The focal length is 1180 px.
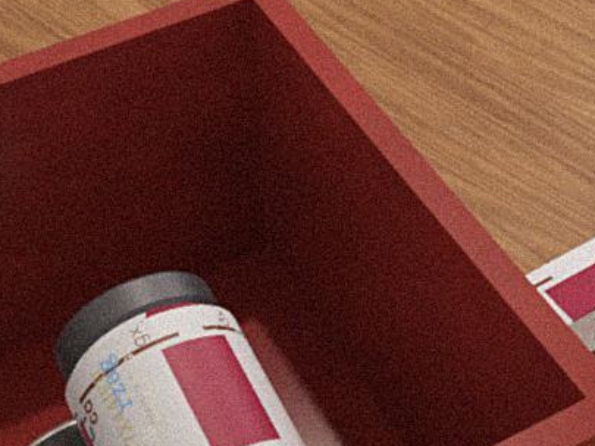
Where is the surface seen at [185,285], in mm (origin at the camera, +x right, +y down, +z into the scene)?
(-42, 23, 441)

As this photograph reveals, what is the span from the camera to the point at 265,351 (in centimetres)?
59.3

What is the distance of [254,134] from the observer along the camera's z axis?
0.573 meters

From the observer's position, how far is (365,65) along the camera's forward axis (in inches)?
29.09

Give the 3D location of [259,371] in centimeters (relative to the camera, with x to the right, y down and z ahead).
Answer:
(-1.4, 5.5, 43.2)

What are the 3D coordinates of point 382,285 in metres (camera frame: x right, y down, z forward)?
(0.036, 0.027, 0.502)

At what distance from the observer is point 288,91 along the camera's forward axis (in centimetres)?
51.6

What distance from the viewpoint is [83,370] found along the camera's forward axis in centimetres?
42.3

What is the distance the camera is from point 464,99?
717 millimetres

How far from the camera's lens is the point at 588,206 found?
65.8 centimetres

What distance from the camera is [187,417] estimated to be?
402mm

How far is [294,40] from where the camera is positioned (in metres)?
0.493
